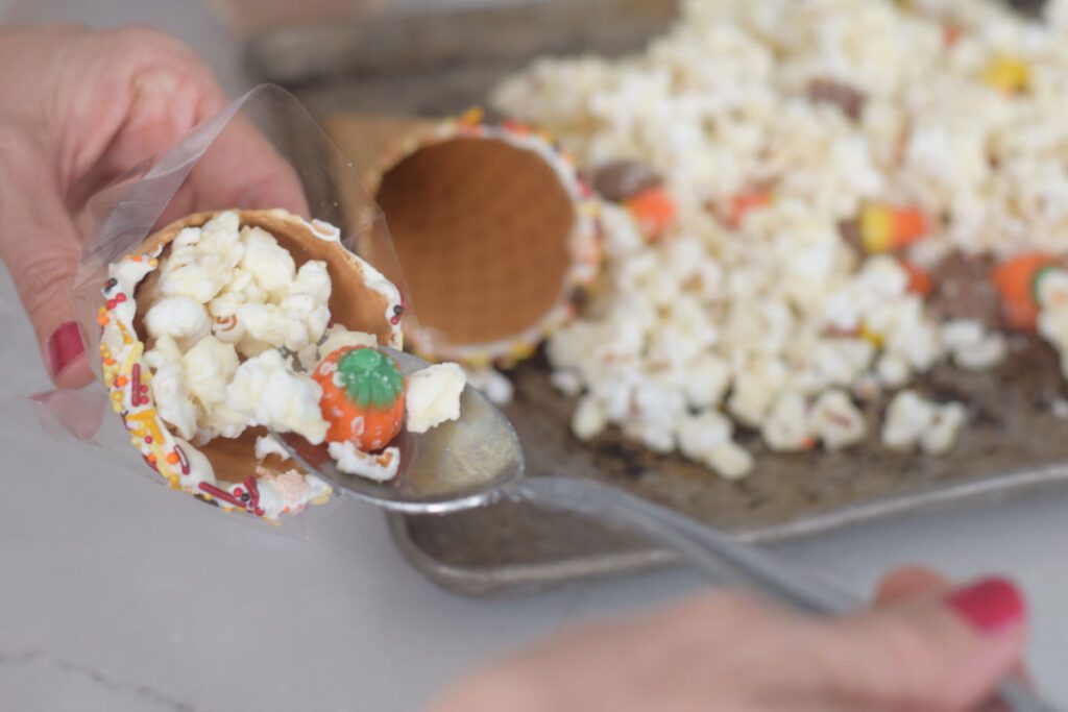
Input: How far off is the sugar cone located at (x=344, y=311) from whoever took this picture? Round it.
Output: 30 cm
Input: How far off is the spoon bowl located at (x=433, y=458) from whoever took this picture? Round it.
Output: 29 cm
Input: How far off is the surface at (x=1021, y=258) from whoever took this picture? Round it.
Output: 44 cm
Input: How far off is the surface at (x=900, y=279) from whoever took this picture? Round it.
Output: 43 cm
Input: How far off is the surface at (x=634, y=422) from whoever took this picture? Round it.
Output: 41 cm
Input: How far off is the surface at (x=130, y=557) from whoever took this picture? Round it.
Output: 33 cm
